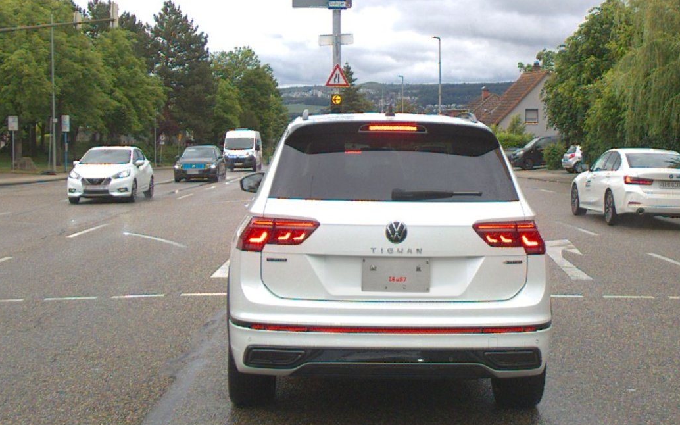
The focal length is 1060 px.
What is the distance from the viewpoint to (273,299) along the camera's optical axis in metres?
5.43

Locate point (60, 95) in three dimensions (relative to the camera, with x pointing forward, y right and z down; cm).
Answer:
(6595, -1724, -687)

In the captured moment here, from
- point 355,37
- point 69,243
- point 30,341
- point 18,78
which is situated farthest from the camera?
point 18,78

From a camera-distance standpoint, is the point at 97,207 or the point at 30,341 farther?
the point at 97,207

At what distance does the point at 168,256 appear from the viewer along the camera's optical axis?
1445cm

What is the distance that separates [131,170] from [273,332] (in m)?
24.2

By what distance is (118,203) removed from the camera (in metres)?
27.8

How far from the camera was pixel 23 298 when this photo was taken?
35.1 ft

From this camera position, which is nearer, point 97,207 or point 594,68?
point 97,207

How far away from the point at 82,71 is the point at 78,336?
2286 inches

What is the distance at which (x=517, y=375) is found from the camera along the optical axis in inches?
211

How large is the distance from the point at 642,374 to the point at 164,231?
489 inches

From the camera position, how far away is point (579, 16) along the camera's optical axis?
48.2 meters

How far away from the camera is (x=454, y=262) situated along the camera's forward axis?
17.9 feet

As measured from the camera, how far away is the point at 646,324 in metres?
9.22

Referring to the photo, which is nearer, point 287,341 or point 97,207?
point 287,341

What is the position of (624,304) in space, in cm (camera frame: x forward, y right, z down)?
(1025, 275, 85)

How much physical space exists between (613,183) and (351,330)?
16.0 metres

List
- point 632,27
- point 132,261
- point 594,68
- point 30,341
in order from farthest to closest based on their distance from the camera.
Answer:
point 594,68
point 632,27
point 132,261
point 30,341

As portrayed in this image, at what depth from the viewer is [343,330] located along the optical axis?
539 centimetres

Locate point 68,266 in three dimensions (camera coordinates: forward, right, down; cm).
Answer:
(1337, -336, 64)

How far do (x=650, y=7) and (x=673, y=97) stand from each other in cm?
318

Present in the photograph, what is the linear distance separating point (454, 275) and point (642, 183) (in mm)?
14650
